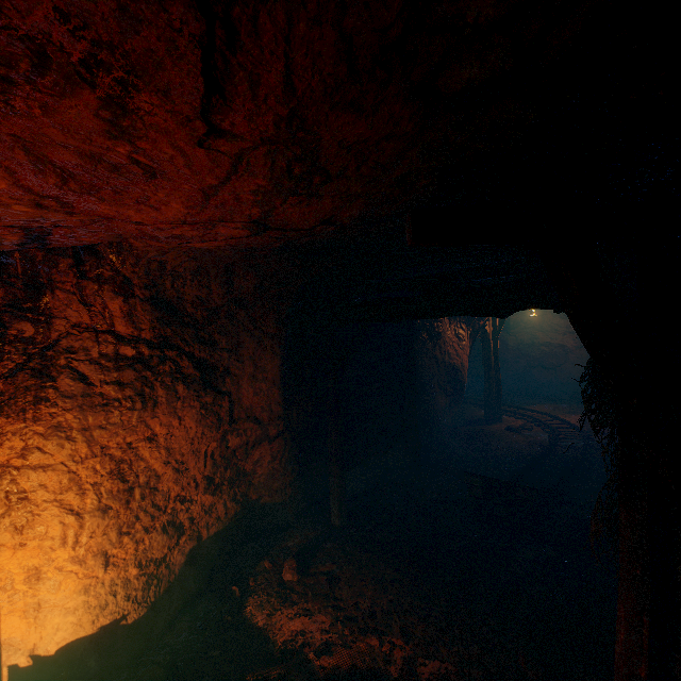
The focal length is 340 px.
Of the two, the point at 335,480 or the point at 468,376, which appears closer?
the point at 335,480

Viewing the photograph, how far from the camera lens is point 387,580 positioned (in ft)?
15.7

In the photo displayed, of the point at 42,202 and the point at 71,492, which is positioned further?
the point at 71,492

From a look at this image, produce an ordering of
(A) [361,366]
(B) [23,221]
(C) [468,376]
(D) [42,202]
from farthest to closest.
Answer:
(C) [468,376] > (A) [361,366] > (B) [23,221] > (D) [42,202]

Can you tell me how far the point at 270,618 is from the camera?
14.3 ft

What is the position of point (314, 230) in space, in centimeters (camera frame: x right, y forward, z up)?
(-21, 273, 88)

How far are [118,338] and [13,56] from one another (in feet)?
11.3

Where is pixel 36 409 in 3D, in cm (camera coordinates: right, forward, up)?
(-313, 351, -71)

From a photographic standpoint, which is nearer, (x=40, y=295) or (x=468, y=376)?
(x=40, y=295)

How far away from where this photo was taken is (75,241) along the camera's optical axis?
3.23m

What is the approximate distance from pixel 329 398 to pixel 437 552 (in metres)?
2.96

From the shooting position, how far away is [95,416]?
384 centimetres

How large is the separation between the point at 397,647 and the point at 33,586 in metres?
3.97

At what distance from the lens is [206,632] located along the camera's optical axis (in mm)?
4184

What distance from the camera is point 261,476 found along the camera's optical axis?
19.6 ft

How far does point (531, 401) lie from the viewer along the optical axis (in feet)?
48.2

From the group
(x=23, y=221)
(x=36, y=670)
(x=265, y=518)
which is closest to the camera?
(x=23, y=221)

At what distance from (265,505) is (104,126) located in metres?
6.12

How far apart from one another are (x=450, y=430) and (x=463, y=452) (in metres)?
1.90

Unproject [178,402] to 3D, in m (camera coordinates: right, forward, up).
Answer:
(-2.17, 4.55, -0.83)

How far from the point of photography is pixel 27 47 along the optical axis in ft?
3.10

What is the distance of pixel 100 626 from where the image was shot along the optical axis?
3.65 metres

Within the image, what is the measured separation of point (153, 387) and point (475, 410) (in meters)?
12.2
